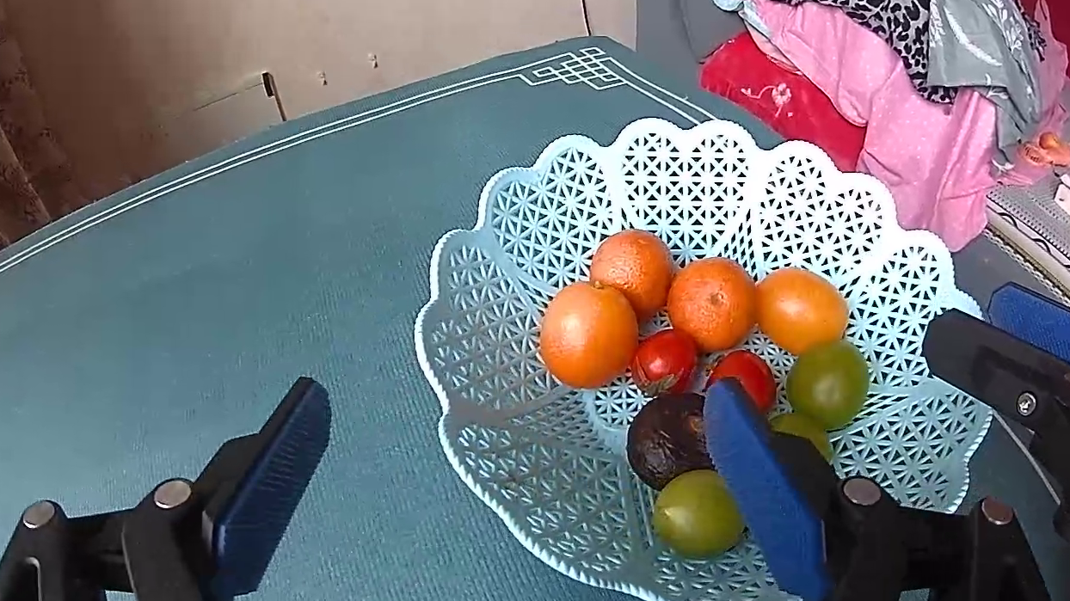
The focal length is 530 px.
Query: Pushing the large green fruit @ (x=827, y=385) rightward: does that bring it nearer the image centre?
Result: No.
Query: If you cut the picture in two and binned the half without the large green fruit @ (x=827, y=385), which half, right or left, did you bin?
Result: Left.
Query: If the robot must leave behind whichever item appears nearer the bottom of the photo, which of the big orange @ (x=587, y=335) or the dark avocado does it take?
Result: The big orange.
